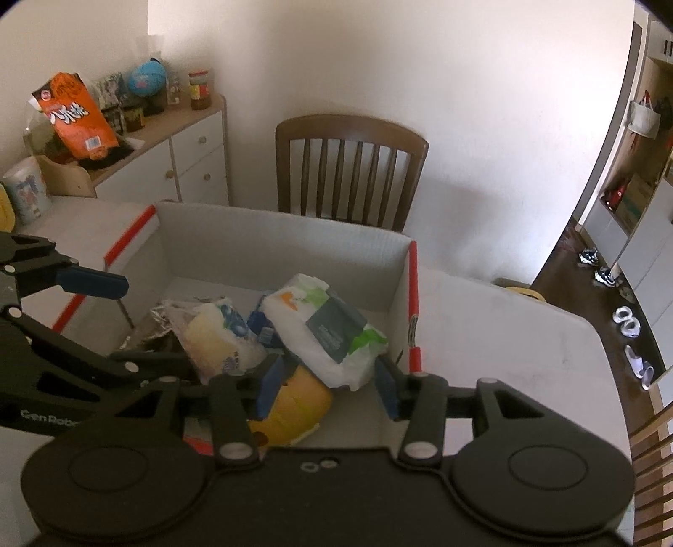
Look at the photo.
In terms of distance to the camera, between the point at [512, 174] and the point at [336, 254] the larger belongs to the point at [512, 174].
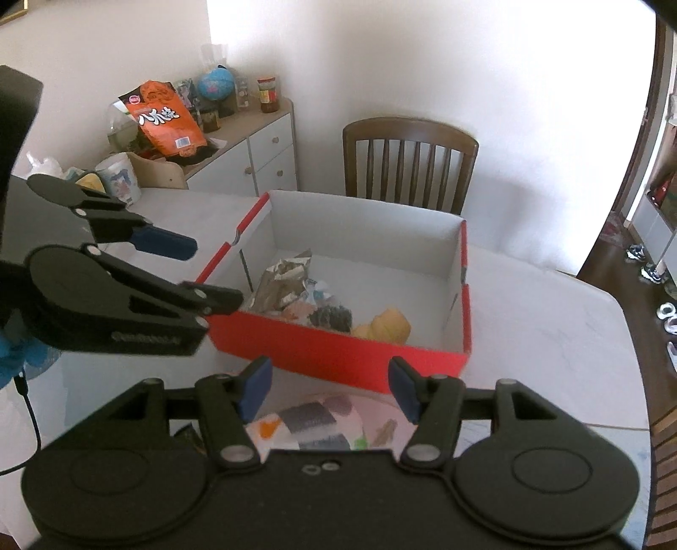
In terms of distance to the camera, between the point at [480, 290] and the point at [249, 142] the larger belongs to the point at [249, 142].
